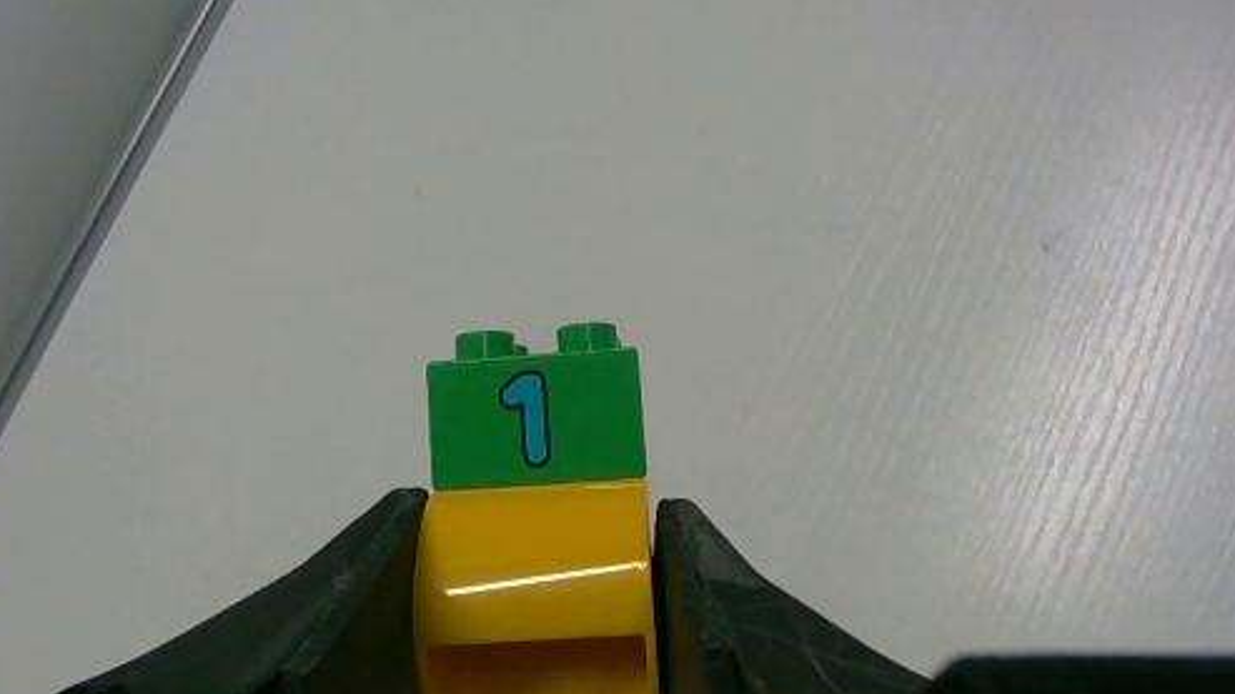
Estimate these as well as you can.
- Would the green brick at (x=534, y=419) turn out narrow enough for fingers spreading to 4.5cm? Return a boolean.
- True
- Direction in the image for moving the green brick at (x=534, y=419) to the yellow brick at (x=534, y=660)? Answer up or down.
- Down
